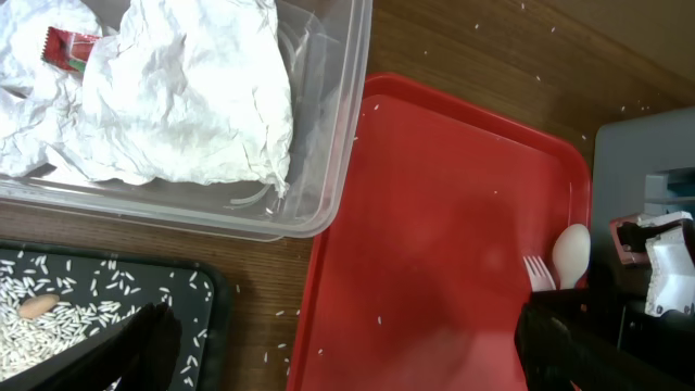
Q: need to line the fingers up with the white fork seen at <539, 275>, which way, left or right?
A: right
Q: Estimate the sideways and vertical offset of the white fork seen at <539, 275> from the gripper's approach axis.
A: 19.2 cm right / 15.4 cm down
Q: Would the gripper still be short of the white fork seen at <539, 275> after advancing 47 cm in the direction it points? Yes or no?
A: no
